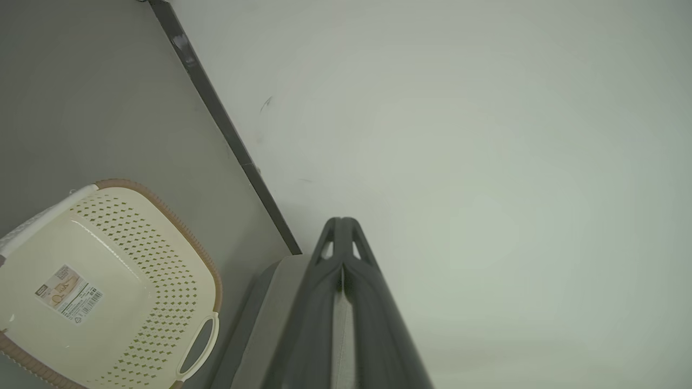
Q1. Compare the depth of the spot at pixel (522, 297) and the spot at pixel (205, 201); which is closer to the camera?
A1. The spot at pixel (205, 201)

Q2. Please tell me the depth of the spot at pixel (637, 149) as seen from the camera. I need it in cm.
A2. 67.0 cm

Q3. Pick the nearer of the spot at pixel (507, 282) and the spot at pixel (321, 110).
A3. The spot at pixel (321, 110)

Q4. Of the spot at pixel (145, 114) and the spot at pixel (432, 262), which sits deeper in the scene?
A4. The spot at pixel (432, 262)

